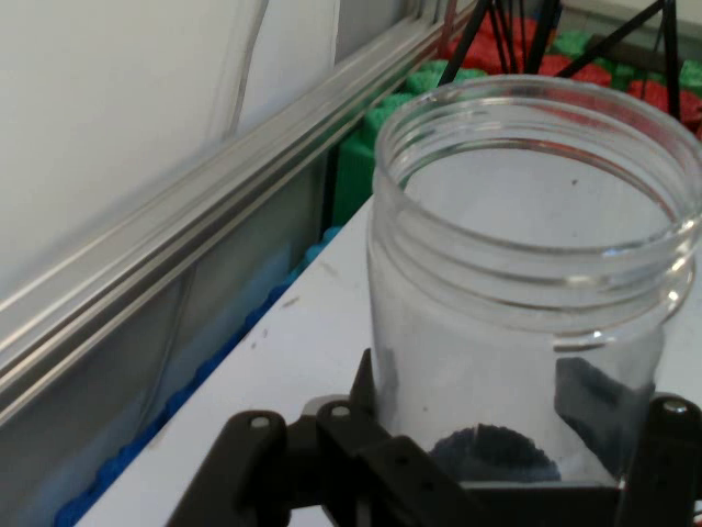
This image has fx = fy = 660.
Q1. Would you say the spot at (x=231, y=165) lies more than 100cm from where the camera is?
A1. no

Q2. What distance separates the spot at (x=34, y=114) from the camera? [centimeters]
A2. I'd say 52.0cm.

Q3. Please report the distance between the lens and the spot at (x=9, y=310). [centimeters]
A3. 50.2cm from the camera.

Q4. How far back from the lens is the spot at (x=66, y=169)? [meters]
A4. Roughly 0.571m from the viewpoint.

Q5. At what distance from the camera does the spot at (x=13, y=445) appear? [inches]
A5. 24.7in, roughly.

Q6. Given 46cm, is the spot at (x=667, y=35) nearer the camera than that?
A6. no

